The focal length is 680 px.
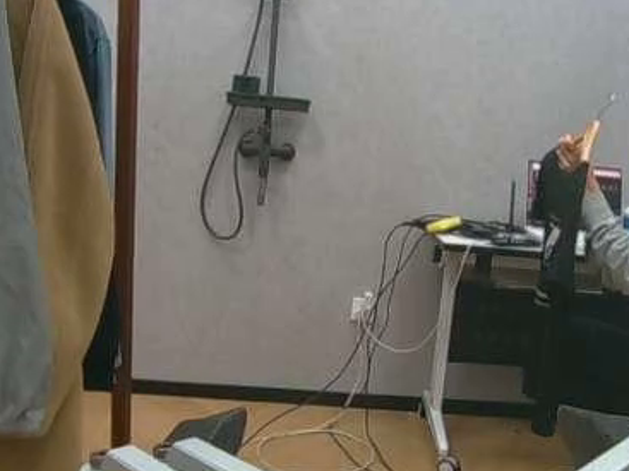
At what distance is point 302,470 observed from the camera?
6.614ft

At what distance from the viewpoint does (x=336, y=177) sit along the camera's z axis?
241.5cm

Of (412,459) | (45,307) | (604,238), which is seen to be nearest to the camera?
(45,307)

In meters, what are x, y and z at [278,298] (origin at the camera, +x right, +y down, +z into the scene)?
(-0.126, 0.234, 2.481)

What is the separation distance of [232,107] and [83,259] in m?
1.503

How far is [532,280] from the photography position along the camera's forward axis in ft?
6.423

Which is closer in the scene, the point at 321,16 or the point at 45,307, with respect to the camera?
the point at 45,307

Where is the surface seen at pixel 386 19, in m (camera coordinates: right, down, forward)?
(0.251, -0.739, 2.334)

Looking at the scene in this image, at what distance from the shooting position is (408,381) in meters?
2.507

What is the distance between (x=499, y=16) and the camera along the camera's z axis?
2.319 metres

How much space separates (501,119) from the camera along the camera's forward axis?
2367 mm

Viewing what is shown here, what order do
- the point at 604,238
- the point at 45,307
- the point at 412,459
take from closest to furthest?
the point at 45,307 < the point at 604,238 < the point at 412,459

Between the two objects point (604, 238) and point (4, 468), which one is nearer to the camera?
point (4, 468)

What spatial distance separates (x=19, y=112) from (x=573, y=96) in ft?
6.536

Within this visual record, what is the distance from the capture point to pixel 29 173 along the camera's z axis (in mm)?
902

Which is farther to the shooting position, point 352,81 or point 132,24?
point 352,81

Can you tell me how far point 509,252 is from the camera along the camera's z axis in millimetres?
1912

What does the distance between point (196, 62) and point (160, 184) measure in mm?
438

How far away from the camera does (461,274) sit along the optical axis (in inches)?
87.46

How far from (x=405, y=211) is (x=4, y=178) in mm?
1739

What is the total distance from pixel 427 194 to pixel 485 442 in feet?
2.947

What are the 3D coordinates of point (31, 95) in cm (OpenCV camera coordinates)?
(-36.0, -17.9, 90.2)

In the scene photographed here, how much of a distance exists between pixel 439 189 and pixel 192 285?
95.6cm
